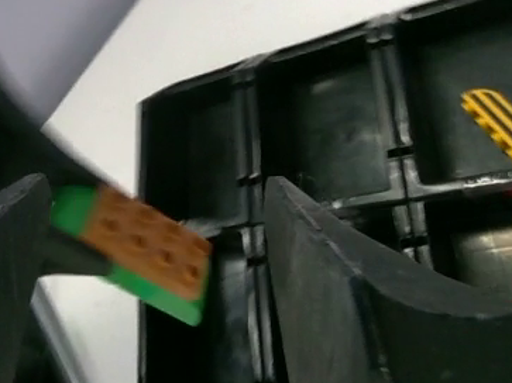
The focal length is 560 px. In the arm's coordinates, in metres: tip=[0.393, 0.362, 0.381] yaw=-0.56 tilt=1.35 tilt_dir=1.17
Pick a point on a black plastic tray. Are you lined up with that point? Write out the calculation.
Black plastic tray: at (350, 113)
Spot straight below the gripper: (449, 299)
Gap right in the picture ≈ -0.054 m
Gap up in the picture ≈ 0.165 m
Picture right, in the arm's axes = (cos(yaw), sin(yaw)) = (cos(-0.56), sin(-0.56)) = (0.847, -0.531)
Picture up, in the arm's axes = (-sin(yaw), cos(yaw)) = (0.531, 0.847)
Move = gap right × picture right + gap up × picture up = -0.054 × (0.847, -0.531) + 0.165 × (0.531, 0.847) = (0.042, 0.168) m
Goal = tip + move = (0.393, 0.362) + (0.042, 0.168) = (0.435, 0.530) m
Length of the move = √(0.042² + 0.168²) = 0.173 m
Lined up (within 0.02 m)? 0.173 ≥ 0.02, so no
